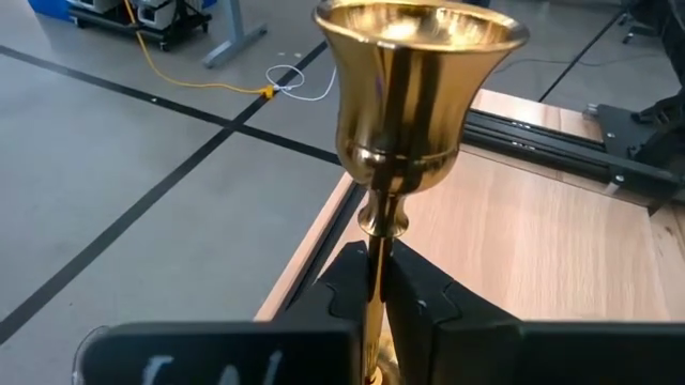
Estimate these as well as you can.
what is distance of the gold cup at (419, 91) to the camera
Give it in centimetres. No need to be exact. 7 cm or so.
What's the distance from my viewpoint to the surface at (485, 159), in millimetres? The camera is 284 mm from the surface at (485, 159).
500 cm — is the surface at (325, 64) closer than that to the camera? yes
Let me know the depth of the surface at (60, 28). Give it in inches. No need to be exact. Maybe 101 in.
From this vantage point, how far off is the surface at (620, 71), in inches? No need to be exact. I'd say 104 in.
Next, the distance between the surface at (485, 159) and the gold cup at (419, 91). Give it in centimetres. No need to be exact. The distance is about 24 cm.
